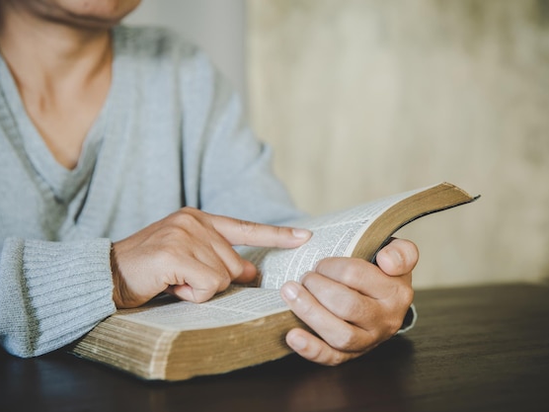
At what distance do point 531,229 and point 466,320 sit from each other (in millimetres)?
1626

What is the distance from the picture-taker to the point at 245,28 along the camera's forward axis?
166cm

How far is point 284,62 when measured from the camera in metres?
1.72

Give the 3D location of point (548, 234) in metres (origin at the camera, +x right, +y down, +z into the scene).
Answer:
(1.09, 0.11, 2.16)

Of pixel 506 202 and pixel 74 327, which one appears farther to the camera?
pixel 506 202

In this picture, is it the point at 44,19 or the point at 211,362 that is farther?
the point at 44,19

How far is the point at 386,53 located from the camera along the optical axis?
6.26 ft

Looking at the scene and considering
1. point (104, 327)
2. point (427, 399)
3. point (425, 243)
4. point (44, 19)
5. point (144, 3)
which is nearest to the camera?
point (427, 399)

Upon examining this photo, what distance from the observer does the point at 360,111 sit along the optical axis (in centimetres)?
187

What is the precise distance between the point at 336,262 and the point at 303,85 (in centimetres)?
134

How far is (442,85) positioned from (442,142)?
210 mm

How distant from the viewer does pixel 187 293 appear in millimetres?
568

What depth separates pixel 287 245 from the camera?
2.01 feet

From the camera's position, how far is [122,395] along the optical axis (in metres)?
0.40

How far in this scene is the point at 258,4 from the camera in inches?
65.0

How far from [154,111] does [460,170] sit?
1.36 meters

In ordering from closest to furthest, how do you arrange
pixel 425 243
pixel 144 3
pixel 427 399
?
pixel 427 399 < pixel 144 3 < pixel 425 243

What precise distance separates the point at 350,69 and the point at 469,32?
541 millimetres

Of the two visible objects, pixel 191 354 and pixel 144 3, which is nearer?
pixel 191 354

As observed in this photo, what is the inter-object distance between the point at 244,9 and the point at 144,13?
0.96ft

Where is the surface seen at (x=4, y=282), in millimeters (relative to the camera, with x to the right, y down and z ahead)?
(-250, 70, 516)

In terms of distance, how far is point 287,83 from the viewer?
1.73 m

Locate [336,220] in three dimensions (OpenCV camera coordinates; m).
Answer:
(0.07, 0.02, 0.60)
